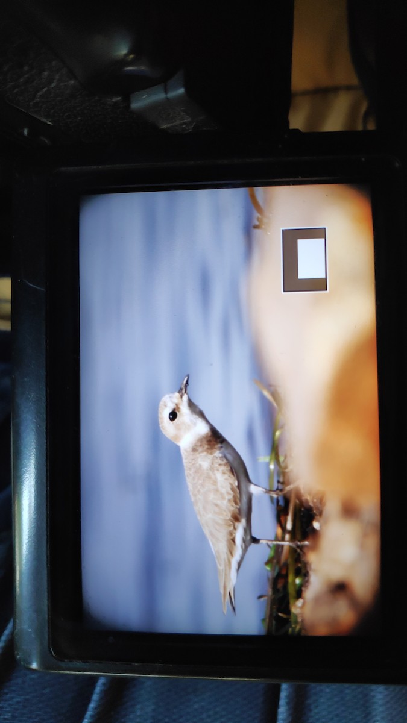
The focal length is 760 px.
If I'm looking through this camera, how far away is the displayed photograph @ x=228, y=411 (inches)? Roughly 4.3 inches from the viewpoint.
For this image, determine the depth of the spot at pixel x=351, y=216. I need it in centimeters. 10.8 centimeters.
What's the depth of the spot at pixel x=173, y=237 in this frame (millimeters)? I'd say 111 millimeters.
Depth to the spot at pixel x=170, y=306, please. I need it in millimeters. Looks like 112 millimeters.
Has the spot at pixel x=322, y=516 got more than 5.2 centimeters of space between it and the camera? yes
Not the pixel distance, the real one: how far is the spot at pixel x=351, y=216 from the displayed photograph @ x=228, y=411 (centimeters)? I'd say 3.3 centimeters.
